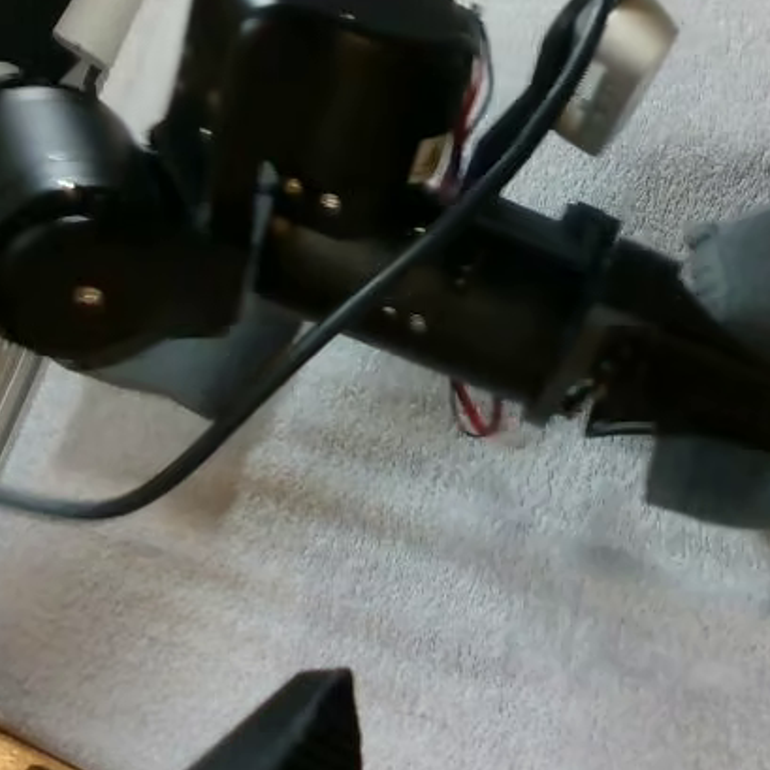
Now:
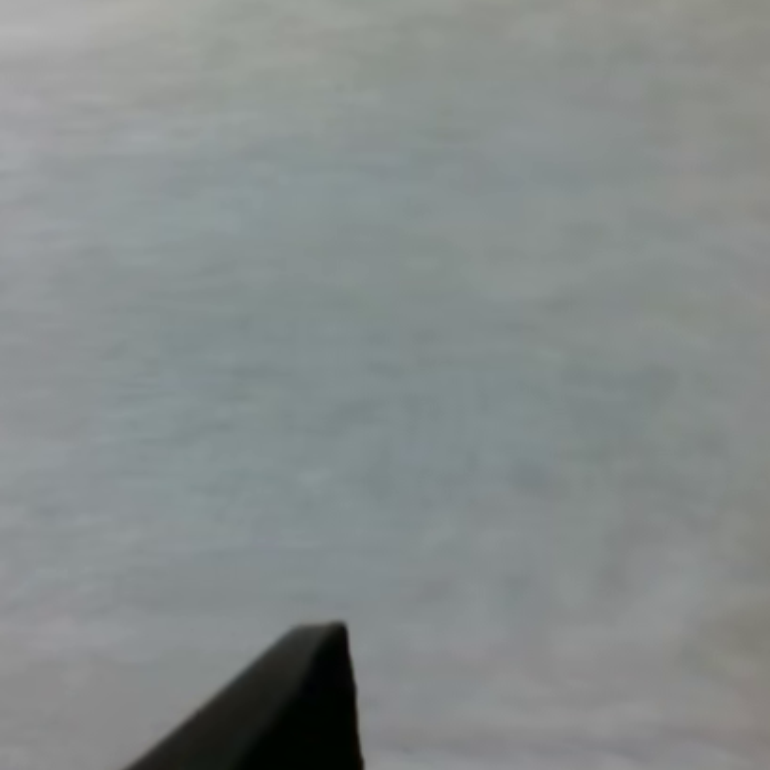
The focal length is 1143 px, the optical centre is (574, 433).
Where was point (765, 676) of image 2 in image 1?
out of view
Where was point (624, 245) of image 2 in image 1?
out of view
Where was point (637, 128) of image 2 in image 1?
out of view
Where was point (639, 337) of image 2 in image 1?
out of view
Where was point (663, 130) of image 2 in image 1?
out of view
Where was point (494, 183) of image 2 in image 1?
out of view
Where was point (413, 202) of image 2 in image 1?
out of view
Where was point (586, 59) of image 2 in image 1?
out of view
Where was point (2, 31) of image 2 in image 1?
out of view
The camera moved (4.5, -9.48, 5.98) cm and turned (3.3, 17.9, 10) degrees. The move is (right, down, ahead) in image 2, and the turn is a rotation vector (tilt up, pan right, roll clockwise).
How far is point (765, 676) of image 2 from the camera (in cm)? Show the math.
Same point in image 1: out of view, so can't triangulate
Depth ≈ 32.2 cm
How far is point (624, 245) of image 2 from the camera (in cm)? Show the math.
Same point in image 1: out of view, so can't triangulate
Depth ≈ 37.9 cm
